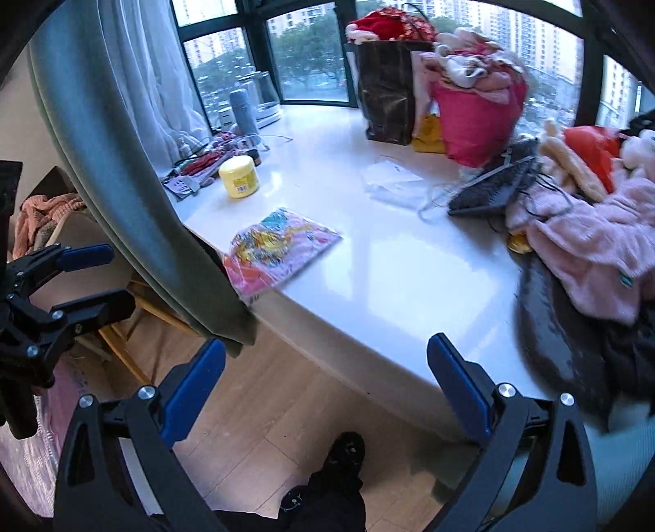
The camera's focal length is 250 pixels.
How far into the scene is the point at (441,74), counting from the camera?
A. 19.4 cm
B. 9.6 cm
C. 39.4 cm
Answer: C.
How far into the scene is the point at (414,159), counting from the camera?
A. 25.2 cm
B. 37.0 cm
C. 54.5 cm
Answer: C.
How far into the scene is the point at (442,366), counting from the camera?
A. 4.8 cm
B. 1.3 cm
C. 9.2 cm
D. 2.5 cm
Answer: C.
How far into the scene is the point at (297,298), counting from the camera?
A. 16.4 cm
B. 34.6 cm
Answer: B.
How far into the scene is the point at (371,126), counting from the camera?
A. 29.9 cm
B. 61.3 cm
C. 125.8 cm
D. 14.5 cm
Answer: B.
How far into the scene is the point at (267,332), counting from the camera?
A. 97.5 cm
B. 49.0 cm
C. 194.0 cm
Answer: A.
